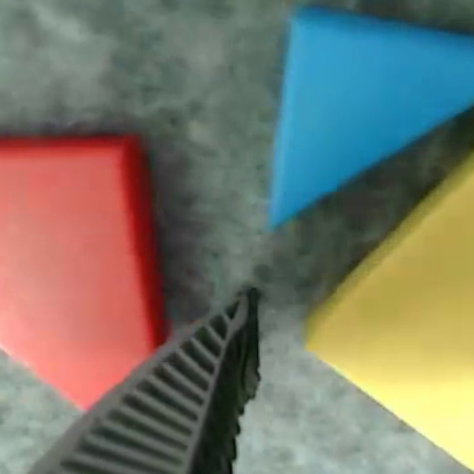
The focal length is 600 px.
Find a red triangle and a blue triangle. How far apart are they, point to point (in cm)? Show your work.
Red triangle: at (24, 235), depth ≈ 9.7 cm
Blue triangle: at (370, 81), depth ≈ 8.3 cm
Gap across the image ≈ 5.8 cm
Depth gap = 9.7 - 8.3 = 1.4 cm
Distance = √(gap across the image² + depth gap²) = √(5.8² + 1.4²) = 6.0 cm
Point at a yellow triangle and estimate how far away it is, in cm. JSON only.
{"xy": [462, 326], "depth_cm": 9.6}
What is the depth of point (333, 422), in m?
0.117
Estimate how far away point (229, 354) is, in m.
0.099
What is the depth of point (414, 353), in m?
0.099
